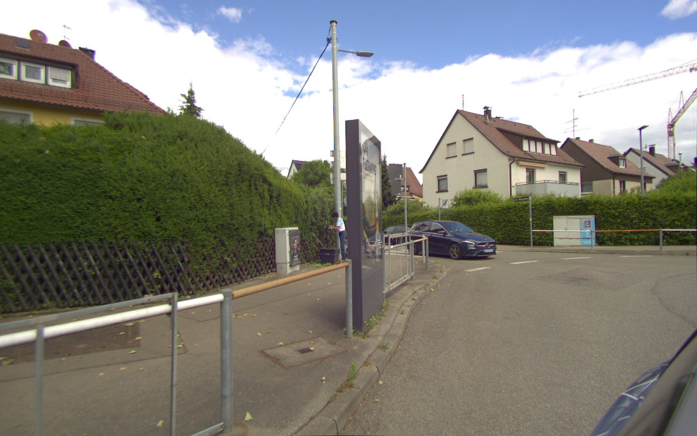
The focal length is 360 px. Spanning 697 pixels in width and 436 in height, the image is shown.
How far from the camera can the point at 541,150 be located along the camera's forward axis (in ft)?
102

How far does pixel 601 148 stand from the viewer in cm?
4033

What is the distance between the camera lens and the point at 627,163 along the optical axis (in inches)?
1564

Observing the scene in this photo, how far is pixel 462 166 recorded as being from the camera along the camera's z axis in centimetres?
3173

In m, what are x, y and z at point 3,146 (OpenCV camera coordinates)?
(-4.67, -0.89, 4.94)

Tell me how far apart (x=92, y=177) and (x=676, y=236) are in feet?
81.0

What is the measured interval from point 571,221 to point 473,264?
11.4 m

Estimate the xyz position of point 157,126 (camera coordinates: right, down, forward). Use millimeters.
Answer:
(-3300, -1494, 6392)

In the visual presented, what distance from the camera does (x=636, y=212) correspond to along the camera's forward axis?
1897 centimetres

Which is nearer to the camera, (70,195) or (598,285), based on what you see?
(70,195)

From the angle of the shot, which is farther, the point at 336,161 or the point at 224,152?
the point at 336,161

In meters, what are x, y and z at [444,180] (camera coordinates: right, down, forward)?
(9.56, -3.02, 34.09)

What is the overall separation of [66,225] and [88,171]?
796 millimetres

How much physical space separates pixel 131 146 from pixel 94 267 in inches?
73.1

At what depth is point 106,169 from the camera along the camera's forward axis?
5.35 m

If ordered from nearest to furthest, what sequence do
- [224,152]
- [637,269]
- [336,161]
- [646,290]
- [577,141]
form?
[224,152] < [646,290] < [637,269] < [577,141] < [336,161]

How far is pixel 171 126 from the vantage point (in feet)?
21.2

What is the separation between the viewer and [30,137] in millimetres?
5256

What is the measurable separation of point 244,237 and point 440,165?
29.0 m

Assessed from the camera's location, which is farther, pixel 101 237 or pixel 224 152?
pixel 224 152

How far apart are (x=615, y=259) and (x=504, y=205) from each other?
31.3ft

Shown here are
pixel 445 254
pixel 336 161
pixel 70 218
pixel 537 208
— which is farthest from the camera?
pixel 336 161

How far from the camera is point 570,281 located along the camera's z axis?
869cm
